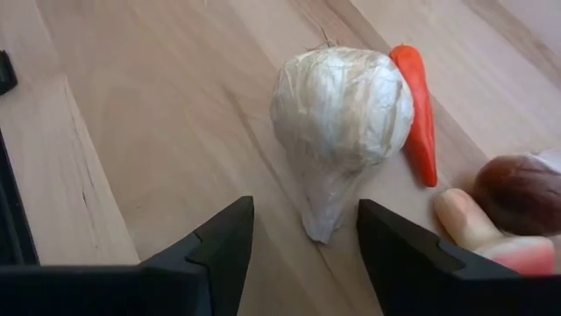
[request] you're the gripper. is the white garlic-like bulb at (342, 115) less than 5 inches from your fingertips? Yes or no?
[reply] Yes
